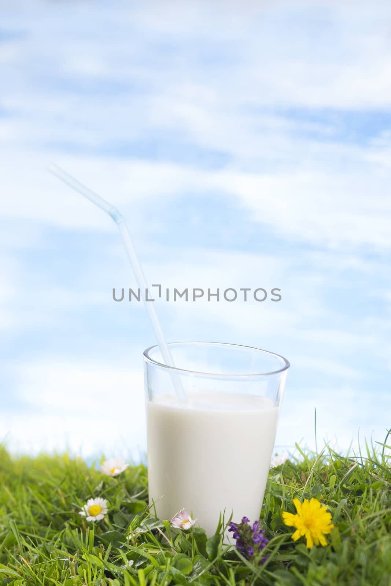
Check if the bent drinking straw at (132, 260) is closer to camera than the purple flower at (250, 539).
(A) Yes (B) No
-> B
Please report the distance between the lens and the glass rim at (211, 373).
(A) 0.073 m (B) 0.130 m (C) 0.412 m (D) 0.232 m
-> C
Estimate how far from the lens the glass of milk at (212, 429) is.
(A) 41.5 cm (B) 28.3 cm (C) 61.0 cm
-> A
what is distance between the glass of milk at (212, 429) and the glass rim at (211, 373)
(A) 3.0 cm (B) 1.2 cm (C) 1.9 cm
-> A
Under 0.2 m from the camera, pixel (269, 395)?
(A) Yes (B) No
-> B
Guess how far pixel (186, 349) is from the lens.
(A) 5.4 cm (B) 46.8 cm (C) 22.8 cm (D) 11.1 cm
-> B
